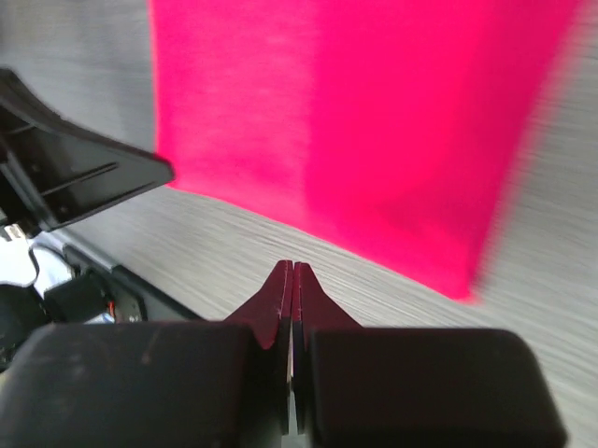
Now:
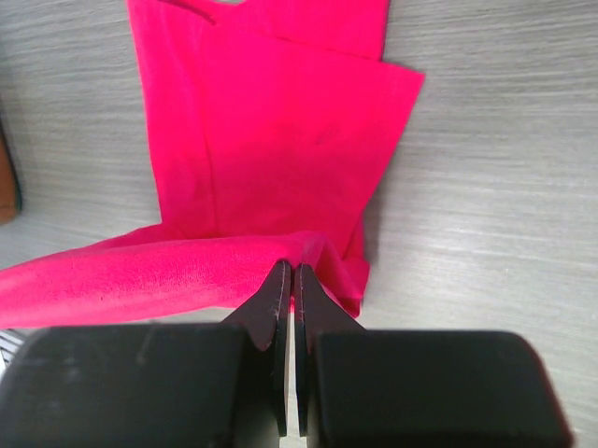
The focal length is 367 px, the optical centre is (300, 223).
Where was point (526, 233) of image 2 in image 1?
out of view
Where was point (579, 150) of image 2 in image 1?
out of view
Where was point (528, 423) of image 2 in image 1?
on the gripper
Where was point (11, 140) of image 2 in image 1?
out of view
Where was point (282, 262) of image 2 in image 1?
on the gripper
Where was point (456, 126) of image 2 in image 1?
out of view
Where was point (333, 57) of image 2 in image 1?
out of view
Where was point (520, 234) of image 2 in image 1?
out of view
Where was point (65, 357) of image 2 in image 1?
on the gripper
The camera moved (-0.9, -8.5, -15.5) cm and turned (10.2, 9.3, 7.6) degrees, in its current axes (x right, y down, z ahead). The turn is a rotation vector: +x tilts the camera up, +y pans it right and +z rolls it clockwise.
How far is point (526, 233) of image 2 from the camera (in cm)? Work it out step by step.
Match in image 1: out of view, so can't triangulate
Estimated depth ≈ 24.5 cm
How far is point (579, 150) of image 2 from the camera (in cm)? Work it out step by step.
Match in image 1: out of view, so can't triangulate
Estimated depth ≈ 21.8 cm
